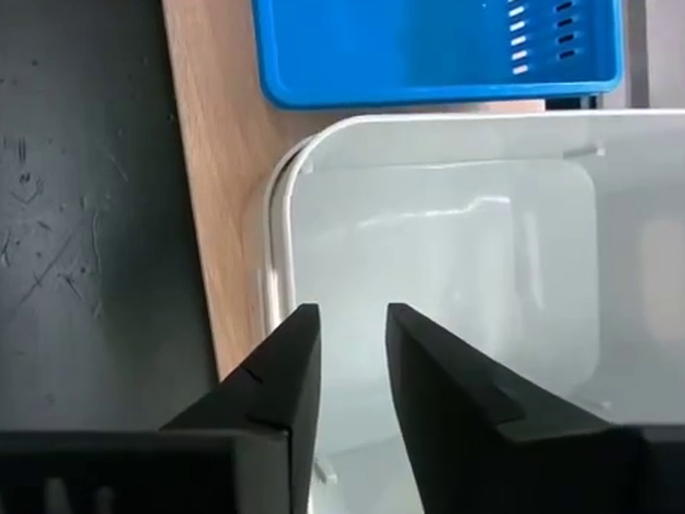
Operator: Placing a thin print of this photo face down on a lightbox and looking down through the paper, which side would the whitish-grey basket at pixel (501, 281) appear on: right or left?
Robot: left
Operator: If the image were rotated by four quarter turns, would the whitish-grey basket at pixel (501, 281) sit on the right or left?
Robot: right
